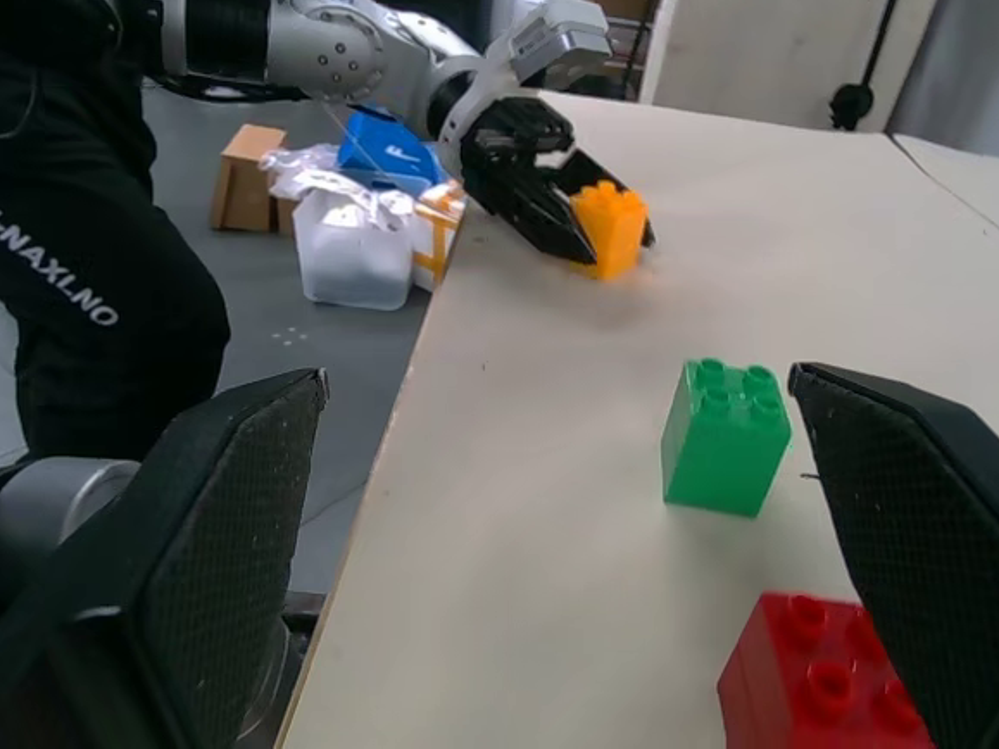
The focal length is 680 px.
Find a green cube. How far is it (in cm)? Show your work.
Location: (728, 437)
Opposite edges: (712, 511), (739, 369)
Span in the image = √((739 - 712)² + (511 - 369)²) = 145 px
Actual span ≈ 4.8 cm
Distance from the camera = focal length · actual span / span in the image = 680 · 4.8 / 145 = 22.5 cm
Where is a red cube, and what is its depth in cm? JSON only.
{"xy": [816, 680], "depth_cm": 13.4}
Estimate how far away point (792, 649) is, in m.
0.142
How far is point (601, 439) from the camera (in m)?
0.253
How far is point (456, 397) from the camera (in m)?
0.261
